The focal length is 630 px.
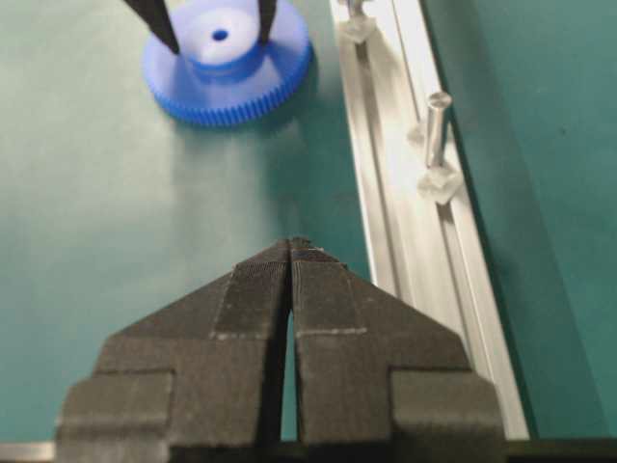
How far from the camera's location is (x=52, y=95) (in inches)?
18.28

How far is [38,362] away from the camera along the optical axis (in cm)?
36.4

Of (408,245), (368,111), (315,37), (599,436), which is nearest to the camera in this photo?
(599,436)

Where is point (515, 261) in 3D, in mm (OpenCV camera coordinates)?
(117, 12, 348)

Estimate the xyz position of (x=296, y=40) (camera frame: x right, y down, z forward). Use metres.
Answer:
(-0.006, -0.138, 0.431)

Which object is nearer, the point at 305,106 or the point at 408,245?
the point at 408,245

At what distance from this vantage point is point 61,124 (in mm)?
449

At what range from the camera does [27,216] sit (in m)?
0.415

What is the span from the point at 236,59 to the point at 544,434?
29.1 cm

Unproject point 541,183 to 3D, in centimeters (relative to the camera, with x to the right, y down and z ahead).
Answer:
(13.9, -3.4, 36.9)

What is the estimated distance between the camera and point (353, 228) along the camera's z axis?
0.374 m

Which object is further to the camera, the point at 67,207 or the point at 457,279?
the point at 67,207

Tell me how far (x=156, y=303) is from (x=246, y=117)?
139 mm

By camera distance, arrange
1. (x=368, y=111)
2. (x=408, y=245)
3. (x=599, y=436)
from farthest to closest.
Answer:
(x=368, y=111) → (x=408, y=245) → (x=599, y=436)

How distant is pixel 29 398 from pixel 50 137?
18.8cm

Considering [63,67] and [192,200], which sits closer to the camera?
[192,200]

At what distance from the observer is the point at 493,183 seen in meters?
0.374

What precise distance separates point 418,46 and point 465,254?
0.485 ft

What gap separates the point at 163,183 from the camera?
1.349 feet

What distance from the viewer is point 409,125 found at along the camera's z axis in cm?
37.8

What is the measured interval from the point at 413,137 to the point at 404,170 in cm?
2.1

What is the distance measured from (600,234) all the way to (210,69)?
0.263 m

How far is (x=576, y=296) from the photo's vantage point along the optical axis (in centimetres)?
33.4
